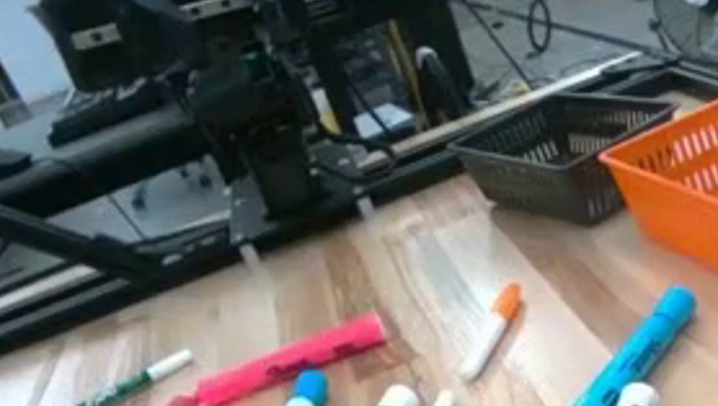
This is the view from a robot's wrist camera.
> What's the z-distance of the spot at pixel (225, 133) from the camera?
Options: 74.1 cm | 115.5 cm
74.1 cm
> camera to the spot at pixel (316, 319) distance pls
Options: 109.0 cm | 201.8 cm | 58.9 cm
58.9 cm
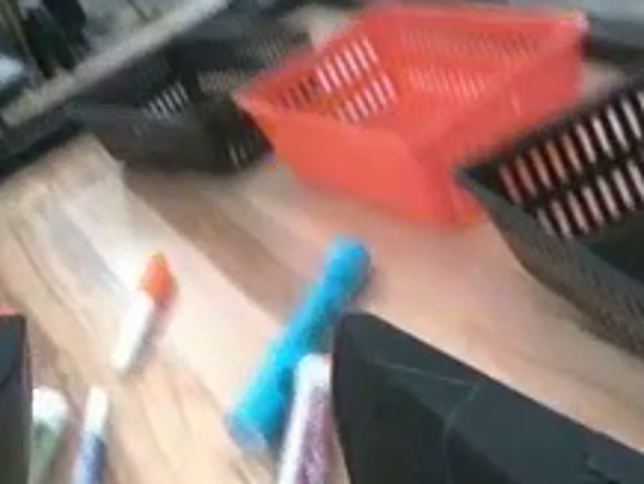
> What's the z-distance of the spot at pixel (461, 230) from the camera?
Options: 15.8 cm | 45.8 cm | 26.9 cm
45.8 cm
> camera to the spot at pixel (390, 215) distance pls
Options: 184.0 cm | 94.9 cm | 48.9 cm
48.9 cm
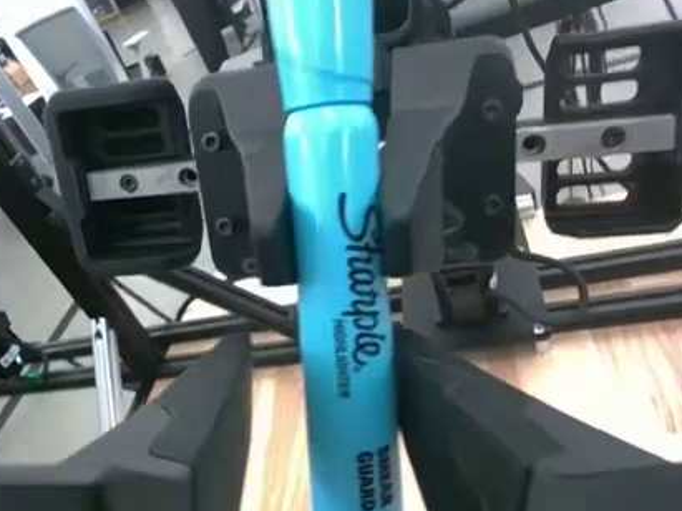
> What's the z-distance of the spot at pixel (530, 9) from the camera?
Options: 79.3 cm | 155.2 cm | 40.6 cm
79.3 cm
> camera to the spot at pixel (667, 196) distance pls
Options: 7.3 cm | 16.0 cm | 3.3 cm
16.0 cm
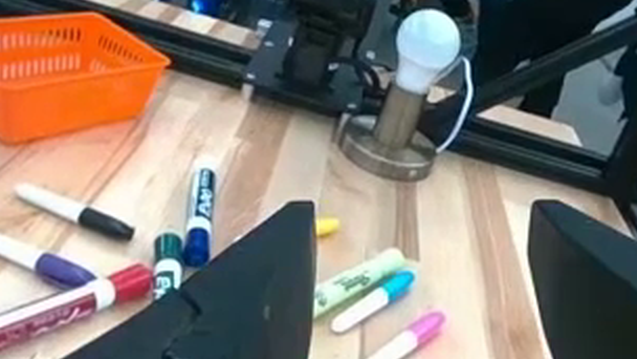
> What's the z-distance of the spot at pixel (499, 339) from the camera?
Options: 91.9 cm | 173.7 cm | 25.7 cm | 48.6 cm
48.6 cm
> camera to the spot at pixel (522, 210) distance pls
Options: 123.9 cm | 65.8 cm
65.8 cm
